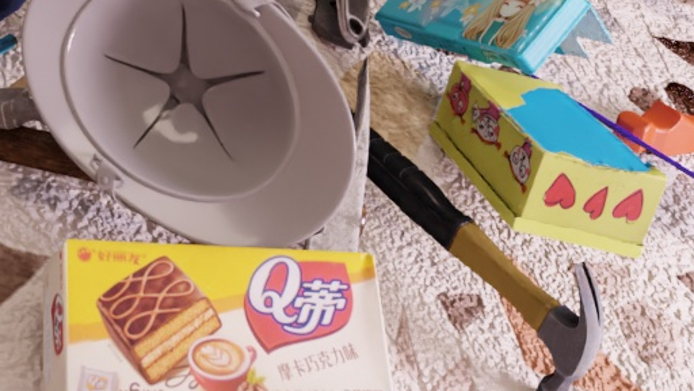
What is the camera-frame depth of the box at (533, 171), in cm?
108.0
